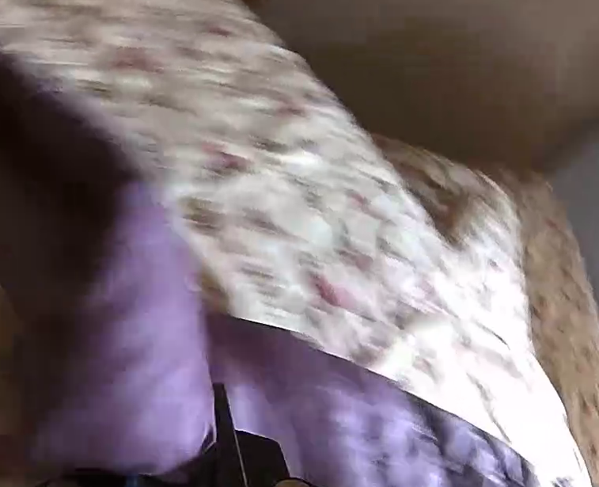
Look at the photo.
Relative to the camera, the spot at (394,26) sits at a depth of 130.0 cm.
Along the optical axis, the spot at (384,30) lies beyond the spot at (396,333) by 99.9 cm.
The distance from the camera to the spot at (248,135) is 33.9 cm.
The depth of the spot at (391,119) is 136.8 cm.
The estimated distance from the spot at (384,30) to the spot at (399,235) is 111.3 cm.
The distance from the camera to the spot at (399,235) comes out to 40.2 cm.
